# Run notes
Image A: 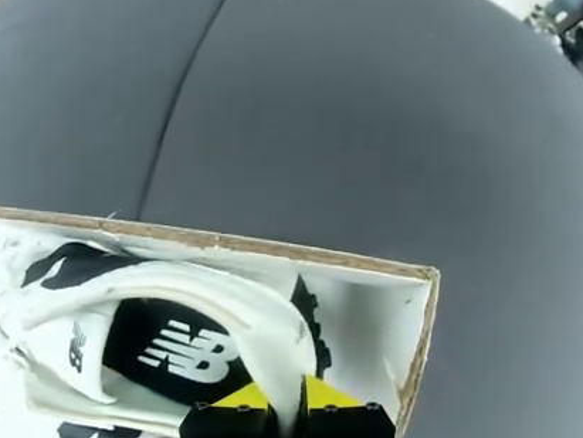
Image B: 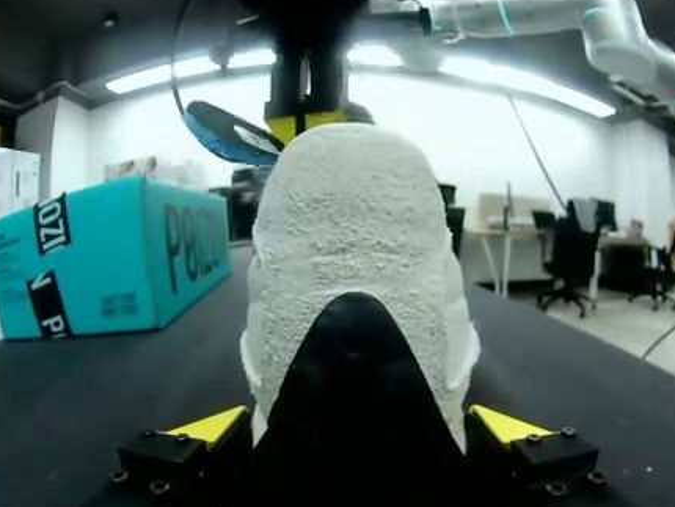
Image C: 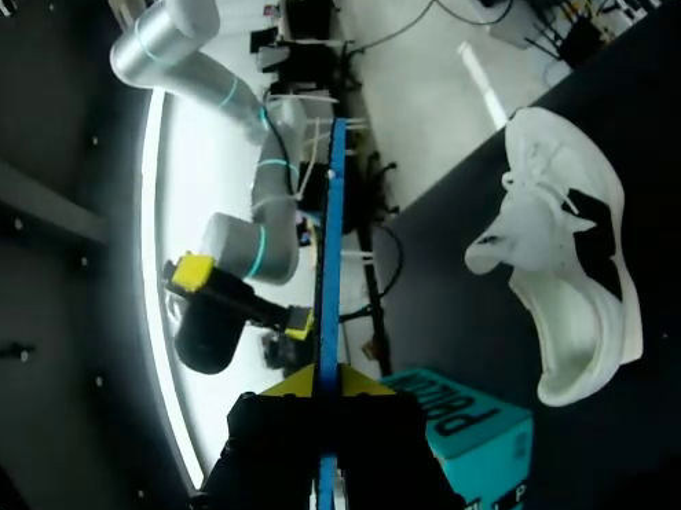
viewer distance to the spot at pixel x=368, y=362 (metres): 3.13
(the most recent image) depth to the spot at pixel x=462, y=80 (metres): 1.32
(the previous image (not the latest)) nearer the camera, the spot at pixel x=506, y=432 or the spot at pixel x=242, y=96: spot at pixel x=506, y=432
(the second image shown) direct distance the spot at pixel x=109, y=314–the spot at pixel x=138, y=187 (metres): 0.13
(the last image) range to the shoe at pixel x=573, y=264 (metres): 0.17
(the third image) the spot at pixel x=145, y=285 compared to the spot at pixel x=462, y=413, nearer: spot at pixel x=462, y=413
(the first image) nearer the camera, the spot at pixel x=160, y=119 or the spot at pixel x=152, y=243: spot at pixel x=152, y=243
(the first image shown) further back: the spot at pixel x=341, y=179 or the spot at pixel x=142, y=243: spot at pixel x=341, y=179
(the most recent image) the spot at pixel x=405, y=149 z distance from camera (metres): 2.17
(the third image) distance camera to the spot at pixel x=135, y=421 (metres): 2.24
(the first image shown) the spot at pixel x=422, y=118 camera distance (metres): 0.22
